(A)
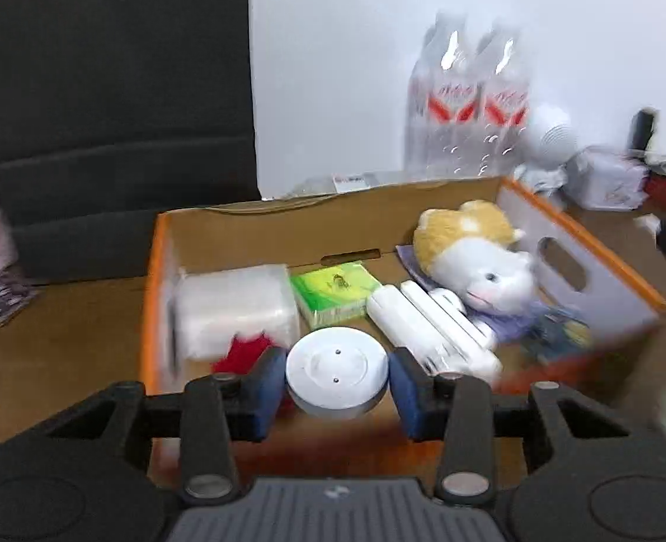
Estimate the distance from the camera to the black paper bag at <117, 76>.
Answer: 30.3 cm
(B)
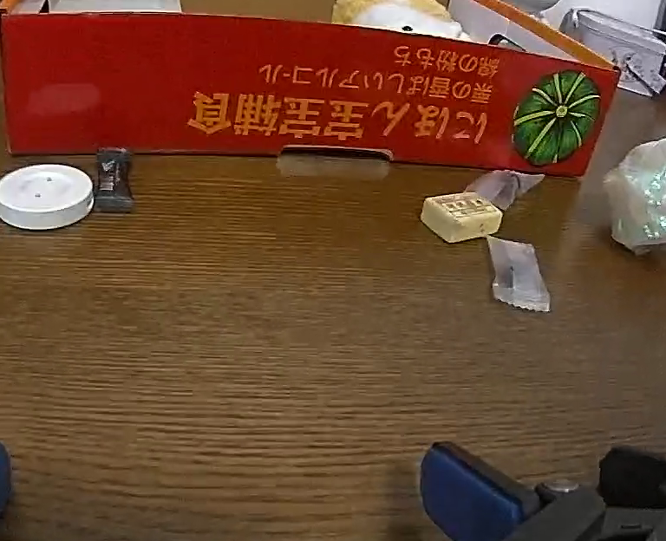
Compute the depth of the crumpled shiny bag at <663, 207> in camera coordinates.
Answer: 27.4 cm
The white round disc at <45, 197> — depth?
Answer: 23.3 cm
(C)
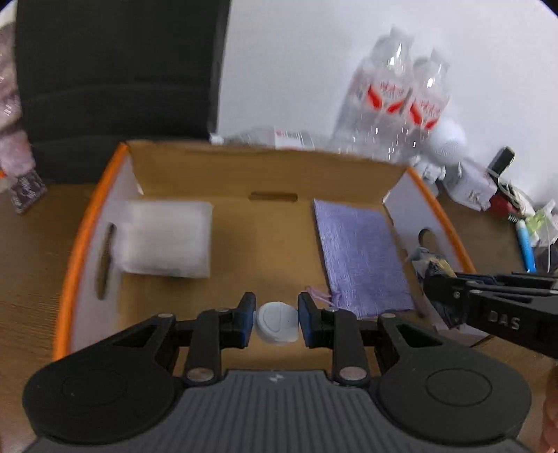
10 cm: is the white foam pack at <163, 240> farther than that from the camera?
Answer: yep
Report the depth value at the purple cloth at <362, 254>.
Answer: 28.0 cm
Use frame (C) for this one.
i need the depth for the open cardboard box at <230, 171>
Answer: 26.6 cm
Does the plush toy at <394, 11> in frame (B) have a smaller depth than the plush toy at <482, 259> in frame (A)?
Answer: nope
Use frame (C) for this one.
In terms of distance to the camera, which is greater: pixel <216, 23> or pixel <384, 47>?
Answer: pixel <384, 47>
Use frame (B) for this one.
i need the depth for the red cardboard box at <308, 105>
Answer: 29.7 cm
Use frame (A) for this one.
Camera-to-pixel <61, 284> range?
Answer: 37.3 cm
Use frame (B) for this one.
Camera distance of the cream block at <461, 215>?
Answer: 27.5 cm
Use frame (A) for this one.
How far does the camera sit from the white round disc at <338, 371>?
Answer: 13.5 cm
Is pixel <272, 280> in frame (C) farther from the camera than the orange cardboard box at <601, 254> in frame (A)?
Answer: nope
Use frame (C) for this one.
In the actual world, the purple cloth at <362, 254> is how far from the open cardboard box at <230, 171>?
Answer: 17.1 cm
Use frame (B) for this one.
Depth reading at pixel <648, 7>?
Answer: 67.3 cm
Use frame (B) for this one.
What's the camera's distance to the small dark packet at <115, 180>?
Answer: 25.7 cm
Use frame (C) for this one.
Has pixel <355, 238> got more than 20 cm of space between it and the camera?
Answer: yep
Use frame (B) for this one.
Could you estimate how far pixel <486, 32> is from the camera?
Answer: 46.5 cm
